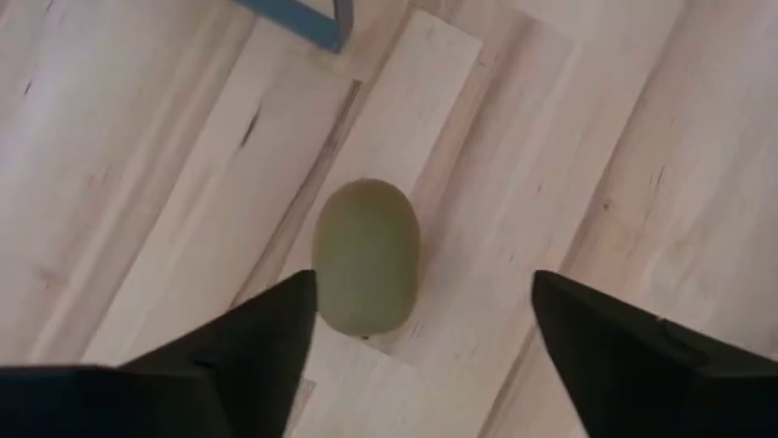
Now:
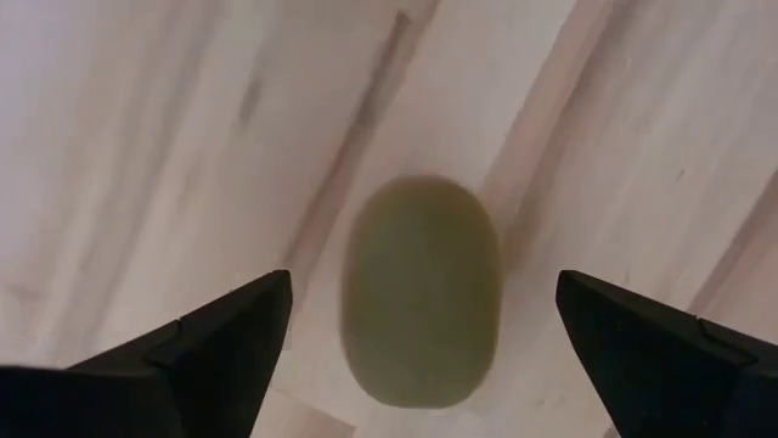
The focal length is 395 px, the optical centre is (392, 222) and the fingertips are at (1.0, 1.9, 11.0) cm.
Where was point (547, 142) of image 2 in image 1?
[453, 167]
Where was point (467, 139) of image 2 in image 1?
[401, 160]
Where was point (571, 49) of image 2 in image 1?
[465, 108]
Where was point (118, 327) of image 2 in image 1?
[123, 306]
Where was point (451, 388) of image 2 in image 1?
[386, 320]
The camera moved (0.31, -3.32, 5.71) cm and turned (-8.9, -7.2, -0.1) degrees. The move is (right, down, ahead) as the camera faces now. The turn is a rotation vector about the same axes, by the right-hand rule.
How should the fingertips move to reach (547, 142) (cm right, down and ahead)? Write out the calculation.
Same point in image 1: (453, 167)
Lens distortion: small
Without the rotation = (453, 167) rotated by (8.9, 7.2, 0.1) degrees = (509, 100)
Shift in y = 100 - 142 = -42 px
Pixels from centre = 100 - 222 = -122 px
Depth = (focal length * move down - pixels from centre * move ahead) / shift = (395 * (-3.32) - (-122) * 5.71) / (-42) = (-1311.4 - (-696.62)) / (-42) = -614.78 / (-42) = 14.6 cm
Right of the camera = (x - centre x) * depth / focal length = (547 - 392) * 14.6 / 395 = 5.7 cm
Down from the camera = (y - centre y) * depth / focal length = (142 - 222) * 14.6 / 395 = -3.0 cm
Offset = (right, down, depth) - fingertips = (5.7, -3.0, 14.6) - (1.0, 1.9, 11.0) = (4.7, -4.9, 3.6) cm
If I closed now, would that point be between the fingertips? no
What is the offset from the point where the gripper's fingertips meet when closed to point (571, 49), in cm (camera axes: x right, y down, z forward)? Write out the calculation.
Same point in image 1: (465, 108)
Lens distortion: small
Without the rotation = (465, 108) rotated by (8.9, 7.2, 0.1) degrees = (524, 33)
Shift in x = 524 - 571 = -47 px
Pixels from centre = 524 - 392 = 132 px
Depth = (focal length * move right - pixels from centre * move ahead) / shift = (395 * 0.31 - 132 * 5.71) / (-47) = (122.45 - 753.72) / (-47) = -631.27 / (-47) = 13.4 cm
Right of the camera = (x - centre x) * depth / focal length = (571 - 392) * 13.4 / 395 = 6.1 cm
Down from the camera = (y - centre y) * depth / focal length = (49 - 222) * 13.4 / 395 = -5.9 cm
Offset = (right, down, depth) - fingertips = (6.1, -5.9, 13.4) - (1.0, 1.9, 11.0) = (5.1, -7.8, 2.4) cm
If I closed now, would that point be between the fingertips? no
